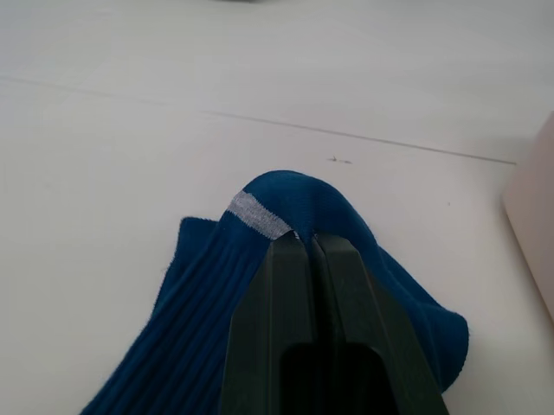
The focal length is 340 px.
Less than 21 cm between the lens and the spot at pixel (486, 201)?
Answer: yes
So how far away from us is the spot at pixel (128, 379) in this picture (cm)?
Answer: Approximately 8.0 cm.
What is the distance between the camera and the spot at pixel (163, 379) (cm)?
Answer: Close to 8.0 cm.
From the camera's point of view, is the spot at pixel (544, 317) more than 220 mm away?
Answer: no
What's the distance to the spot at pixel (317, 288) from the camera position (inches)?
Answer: The spot at pixel (317, 288) sits about 2.8 in away.
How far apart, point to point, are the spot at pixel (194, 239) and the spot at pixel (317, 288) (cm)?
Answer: 5.5 cm or so.
